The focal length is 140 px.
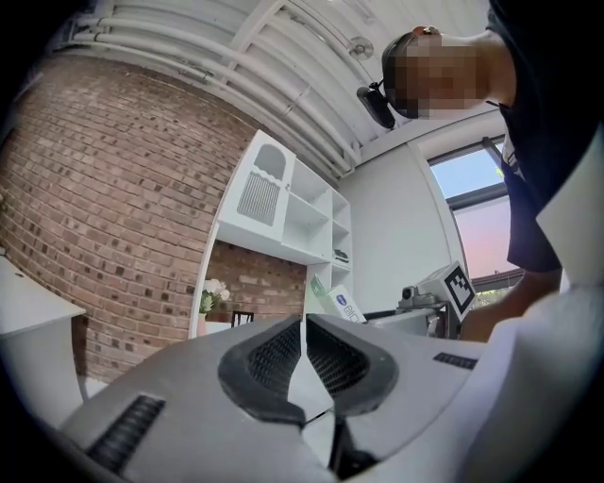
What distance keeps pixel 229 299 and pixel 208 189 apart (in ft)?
2.317

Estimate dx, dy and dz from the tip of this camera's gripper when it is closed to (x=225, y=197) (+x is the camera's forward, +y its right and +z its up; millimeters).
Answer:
(456, -357, 246)

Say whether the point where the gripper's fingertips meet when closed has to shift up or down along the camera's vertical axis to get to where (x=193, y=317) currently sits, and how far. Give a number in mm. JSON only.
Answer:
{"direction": "down", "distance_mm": 216}

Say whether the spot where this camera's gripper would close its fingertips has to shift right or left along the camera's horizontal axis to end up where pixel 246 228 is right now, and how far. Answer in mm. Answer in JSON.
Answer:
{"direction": "left", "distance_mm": 254}

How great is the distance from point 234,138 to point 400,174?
1725 millimetres

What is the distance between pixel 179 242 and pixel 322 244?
0.915m

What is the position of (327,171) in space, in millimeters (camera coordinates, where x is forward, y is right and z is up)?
(1858, 315, 981)

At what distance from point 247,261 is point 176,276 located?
42.9 cm

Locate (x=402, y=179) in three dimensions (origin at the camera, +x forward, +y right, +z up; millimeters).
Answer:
(1321, 1082, 683)

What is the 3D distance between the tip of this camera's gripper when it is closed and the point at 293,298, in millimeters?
1040

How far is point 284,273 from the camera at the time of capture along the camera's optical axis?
1066 mm

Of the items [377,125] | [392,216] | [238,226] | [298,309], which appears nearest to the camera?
[238,226]

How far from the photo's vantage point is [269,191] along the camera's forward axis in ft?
2.346

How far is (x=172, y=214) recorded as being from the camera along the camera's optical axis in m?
0.621

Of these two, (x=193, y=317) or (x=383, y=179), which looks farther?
(x=383, y=179)

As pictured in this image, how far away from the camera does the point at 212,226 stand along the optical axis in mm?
676

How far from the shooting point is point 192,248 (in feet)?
2.213

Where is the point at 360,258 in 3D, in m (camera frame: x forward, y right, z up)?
(1.421, 0.579, -0.184)

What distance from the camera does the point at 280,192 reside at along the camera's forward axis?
765 millimetres

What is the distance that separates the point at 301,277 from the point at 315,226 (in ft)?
1.451

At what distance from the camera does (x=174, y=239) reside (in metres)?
0.612

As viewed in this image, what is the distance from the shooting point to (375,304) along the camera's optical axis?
3.801 ft

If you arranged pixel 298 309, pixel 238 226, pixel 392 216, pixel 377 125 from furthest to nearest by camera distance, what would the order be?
pixel 377 125 > pixel 392 216 > pixel 298 309 > pixel 238 226

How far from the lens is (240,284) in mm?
820

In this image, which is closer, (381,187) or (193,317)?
(193,317)

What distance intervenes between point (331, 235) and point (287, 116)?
4.089ft

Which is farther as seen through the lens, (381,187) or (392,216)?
(381,187)
